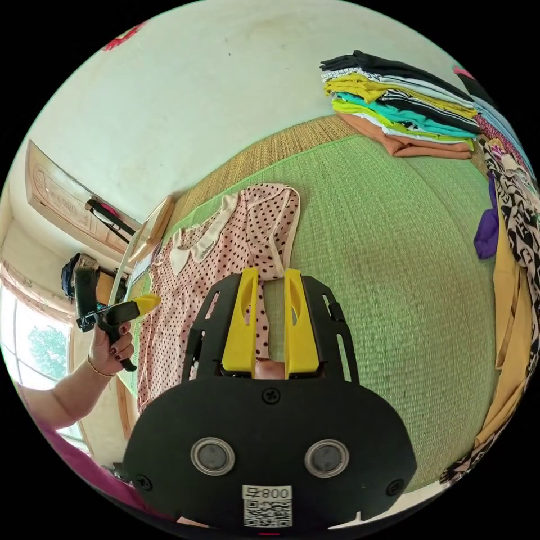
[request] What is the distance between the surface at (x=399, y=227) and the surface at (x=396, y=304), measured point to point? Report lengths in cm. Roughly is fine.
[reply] 12 cm
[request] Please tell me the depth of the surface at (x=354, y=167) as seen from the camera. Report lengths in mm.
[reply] 270 mm
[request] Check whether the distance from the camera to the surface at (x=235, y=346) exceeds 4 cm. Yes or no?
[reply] yes
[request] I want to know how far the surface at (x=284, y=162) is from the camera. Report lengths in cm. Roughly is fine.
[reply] 39 cm
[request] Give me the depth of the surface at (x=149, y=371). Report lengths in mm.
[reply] 357 mm
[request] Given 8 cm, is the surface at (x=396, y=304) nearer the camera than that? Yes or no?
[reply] no
